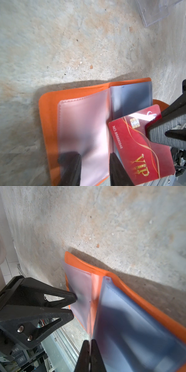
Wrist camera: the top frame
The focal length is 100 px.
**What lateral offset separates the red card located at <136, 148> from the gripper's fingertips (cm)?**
4.8 cm right

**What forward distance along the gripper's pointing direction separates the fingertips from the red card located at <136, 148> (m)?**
0.018 m

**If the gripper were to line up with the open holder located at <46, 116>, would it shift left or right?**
Left

